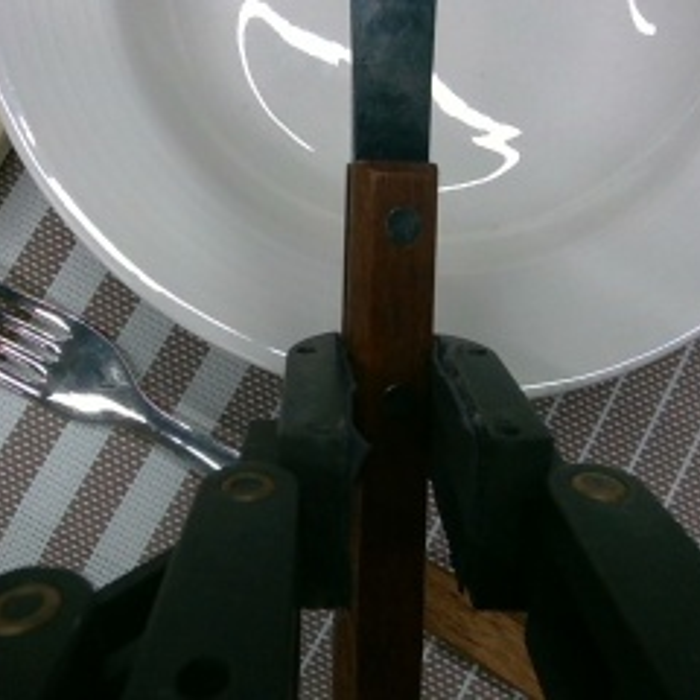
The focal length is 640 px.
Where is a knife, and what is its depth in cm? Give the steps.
Pixel: (389, 263)
Opposite edges: (344, 348), (428, 351)
Apparent size = √((428 − 344)² + (351 − 348)²) = 84 px
Physical size ≈ 1.2 cm
Distance from the camera = focal length × physical size / apparent size = 640 × 1.2 / 84 = 9.1 cm
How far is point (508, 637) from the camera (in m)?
0.154
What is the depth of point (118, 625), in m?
0.061
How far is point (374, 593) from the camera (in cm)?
9.1
